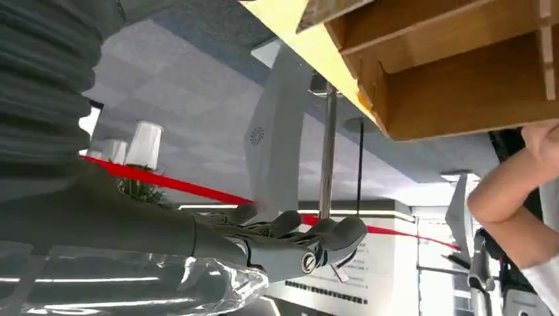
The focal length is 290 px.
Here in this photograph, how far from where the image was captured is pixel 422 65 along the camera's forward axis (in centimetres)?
22.8

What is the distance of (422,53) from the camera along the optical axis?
0.218 m

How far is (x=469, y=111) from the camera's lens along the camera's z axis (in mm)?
195

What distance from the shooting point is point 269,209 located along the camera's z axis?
3.923 feet

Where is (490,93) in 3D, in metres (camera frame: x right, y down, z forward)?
(0.141, -0.045, 0.190)

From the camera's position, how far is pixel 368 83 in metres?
0.214

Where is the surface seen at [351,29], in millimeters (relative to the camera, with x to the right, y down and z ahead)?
(48, -88, 191)

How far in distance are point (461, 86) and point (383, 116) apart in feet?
0.185

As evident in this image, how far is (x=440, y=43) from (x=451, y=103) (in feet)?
0.150

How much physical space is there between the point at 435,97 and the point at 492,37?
2.03 inches

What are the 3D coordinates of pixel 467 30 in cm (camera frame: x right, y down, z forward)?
(12.9, -8.9, 19.4)

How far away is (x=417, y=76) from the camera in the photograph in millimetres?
228

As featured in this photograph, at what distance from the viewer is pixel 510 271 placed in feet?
4.906

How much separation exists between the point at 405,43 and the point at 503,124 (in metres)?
0.087

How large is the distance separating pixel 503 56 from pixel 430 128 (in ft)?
0.213

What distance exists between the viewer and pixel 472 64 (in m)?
0.203

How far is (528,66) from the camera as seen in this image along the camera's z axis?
0.182 metres

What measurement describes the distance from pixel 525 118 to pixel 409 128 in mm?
69
